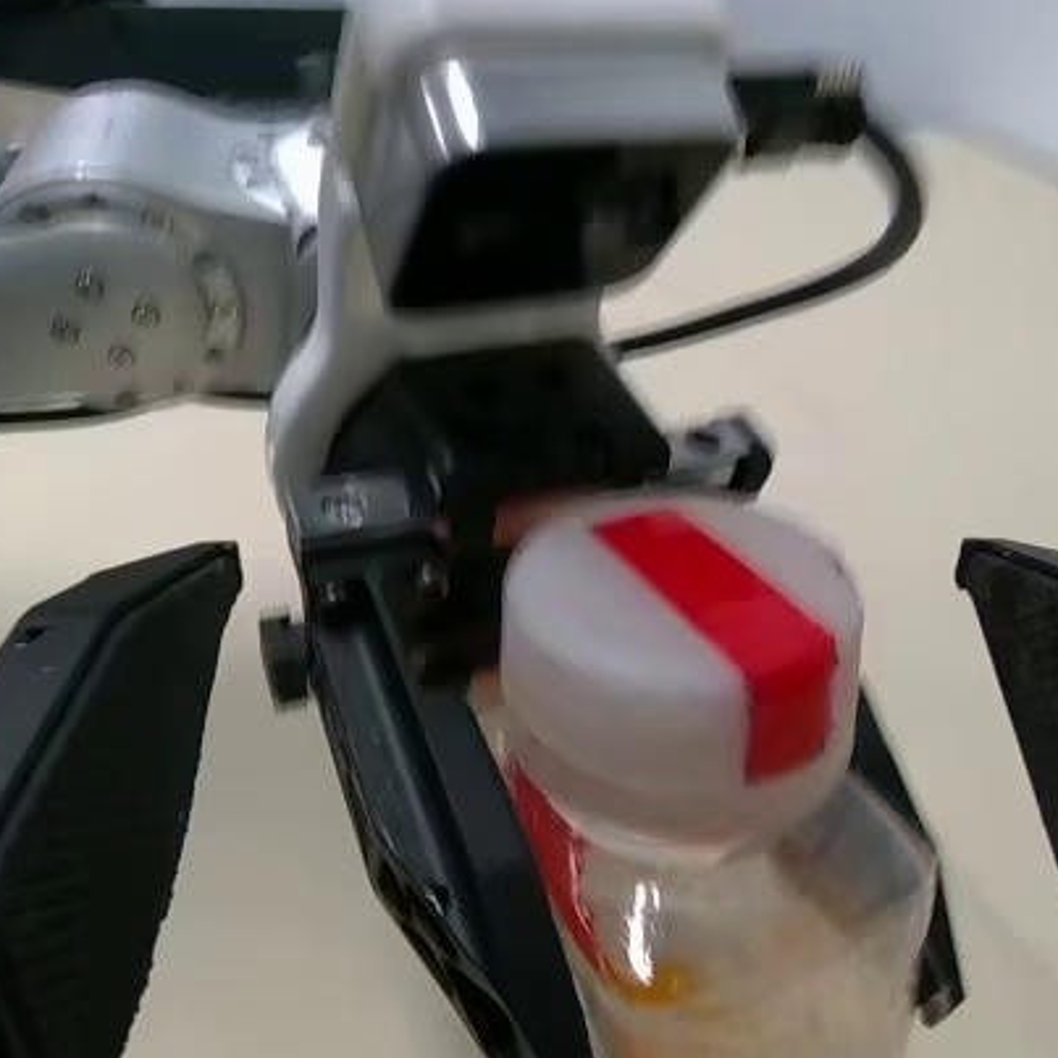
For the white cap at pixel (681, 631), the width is 3.4 cm.
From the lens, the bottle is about 9.4 cm away.
